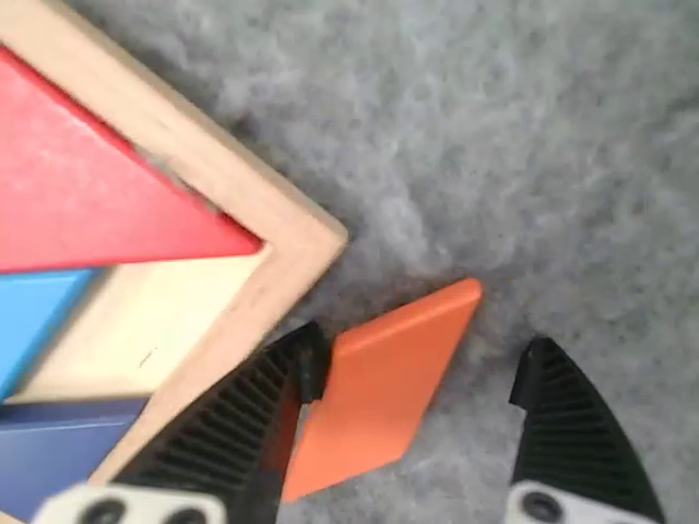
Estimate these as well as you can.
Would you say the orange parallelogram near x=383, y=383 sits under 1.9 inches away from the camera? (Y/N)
N
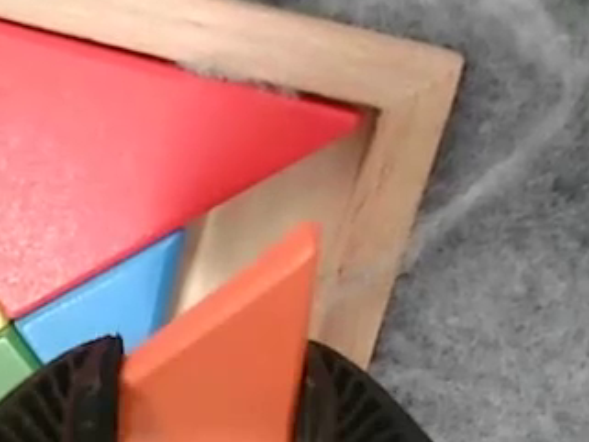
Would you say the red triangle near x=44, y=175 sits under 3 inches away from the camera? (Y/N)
N
